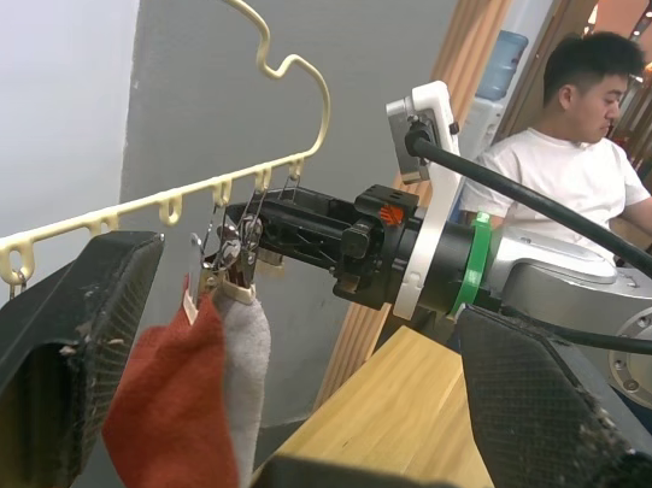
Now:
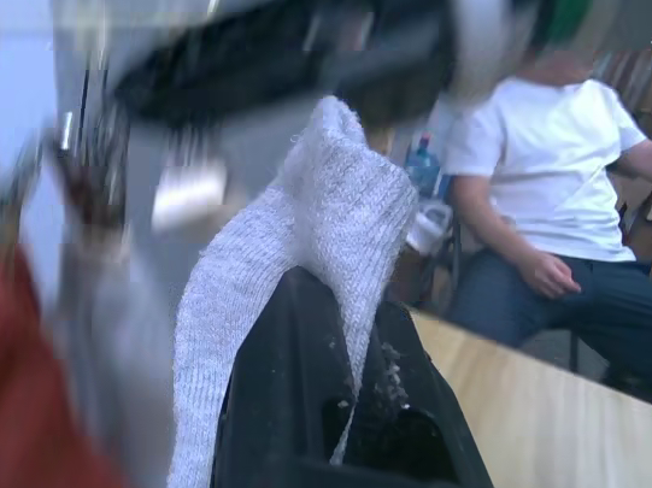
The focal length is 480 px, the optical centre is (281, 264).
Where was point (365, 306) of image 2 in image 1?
moved
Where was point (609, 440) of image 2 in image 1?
hidden
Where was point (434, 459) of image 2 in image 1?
on the gripper
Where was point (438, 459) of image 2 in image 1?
on the gripper
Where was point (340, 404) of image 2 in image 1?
on the gripper
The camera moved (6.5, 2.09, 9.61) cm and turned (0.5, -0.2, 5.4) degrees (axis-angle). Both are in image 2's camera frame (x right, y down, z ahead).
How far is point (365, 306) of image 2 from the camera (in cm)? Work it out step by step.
Match in image 1: it moved, so can't triangulate
Depth by eye ≈ 7.2 cm
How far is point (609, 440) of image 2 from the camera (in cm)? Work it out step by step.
Match in image 1: hidden, so can't triangulate
Depth by eye ≈ 41.3 cm
